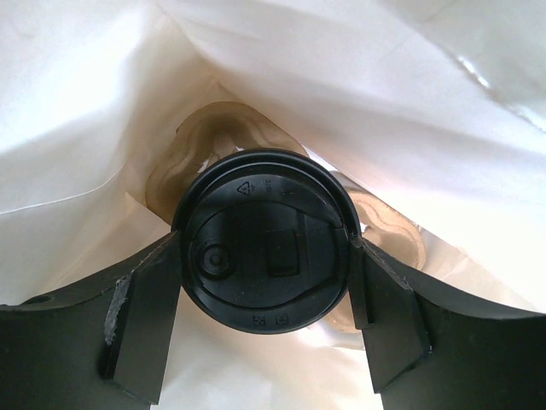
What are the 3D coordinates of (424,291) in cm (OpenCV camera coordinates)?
(3.8, 2.2, 8.5)

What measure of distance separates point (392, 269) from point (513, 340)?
0.178 feet

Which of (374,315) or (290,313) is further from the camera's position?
(290,313)

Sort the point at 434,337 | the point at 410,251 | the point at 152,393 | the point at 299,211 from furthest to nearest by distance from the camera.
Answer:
the point at 410,251, the point at 299,211, the point at 152,393, the point at 434,337

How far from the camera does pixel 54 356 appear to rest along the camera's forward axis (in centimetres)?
6.1

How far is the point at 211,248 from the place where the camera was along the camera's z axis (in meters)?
0.140

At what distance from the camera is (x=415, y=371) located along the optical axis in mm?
82

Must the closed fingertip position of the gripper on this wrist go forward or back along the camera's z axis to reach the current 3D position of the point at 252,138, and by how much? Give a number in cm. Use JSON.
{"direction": "forward", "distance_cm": 4.4}

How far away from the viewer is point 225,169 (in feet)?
0.464

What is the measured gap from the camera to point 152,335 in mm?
106

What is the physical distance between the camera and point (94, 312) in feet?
0.238

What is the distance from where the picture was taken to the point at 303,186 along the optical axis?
135 mm

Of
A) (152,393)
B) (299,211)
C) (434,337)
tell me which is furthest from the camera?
(299,211)

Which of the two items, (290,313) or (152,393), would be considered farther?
(290,313)

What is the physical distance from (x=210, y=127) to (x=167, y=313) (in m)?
0.110

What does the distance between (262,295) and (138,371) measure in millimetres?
61

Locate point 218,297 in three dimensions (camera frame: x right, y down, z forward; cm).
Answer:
(-2.4, 4.0, 14.5)

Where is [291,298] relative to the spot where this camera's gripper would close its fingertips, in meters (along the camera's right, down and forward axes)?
(0.010, 0.023, -0.004)

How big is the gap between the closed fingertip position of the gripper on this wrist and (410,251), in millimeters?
92

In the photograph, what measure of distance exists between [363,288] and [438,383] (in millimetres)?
58

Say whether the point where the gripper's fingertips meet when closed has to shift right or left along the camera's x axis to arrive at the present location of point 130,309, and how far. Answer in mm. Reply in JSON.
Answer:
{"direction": "left", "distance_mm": 36}

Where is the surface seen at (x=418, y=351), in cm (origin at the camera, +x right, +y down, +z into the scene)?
(3.5, 3.5, 7.9)

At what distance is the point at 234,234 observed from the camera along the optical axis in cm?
13.9

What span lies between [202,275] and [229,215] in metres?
0.029

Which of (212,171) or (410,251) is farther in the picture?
(410,251)

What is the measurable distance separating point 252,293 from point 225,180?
0.050 meters

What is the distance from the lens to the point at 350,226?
146mm
